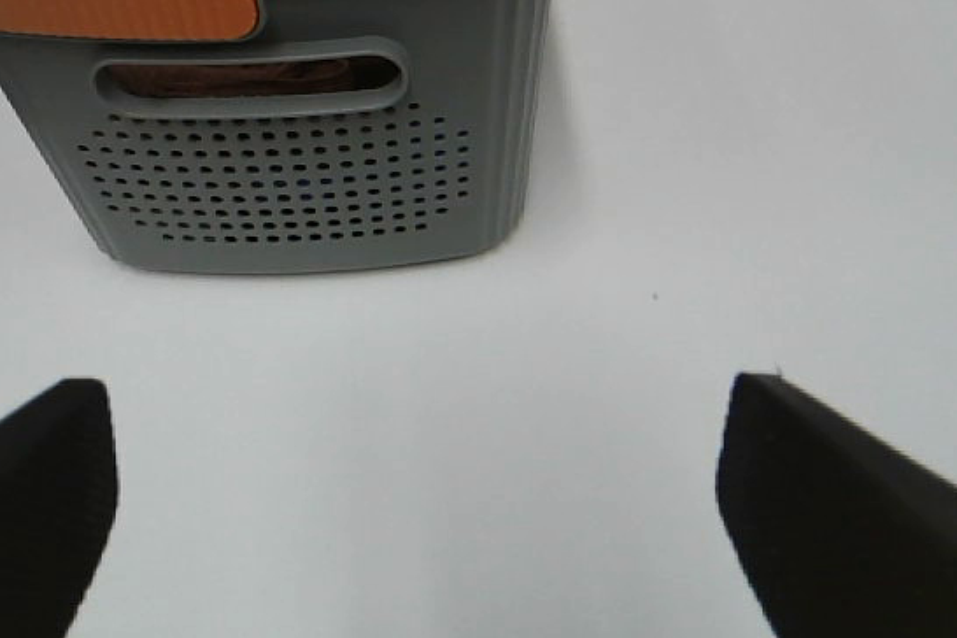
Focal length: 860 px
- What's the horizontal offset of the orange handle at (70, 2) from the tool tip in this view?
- From here, 116 millimetres to the left.
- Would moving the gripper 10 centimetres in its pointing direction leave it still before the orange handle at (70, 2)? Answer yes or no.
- Yes
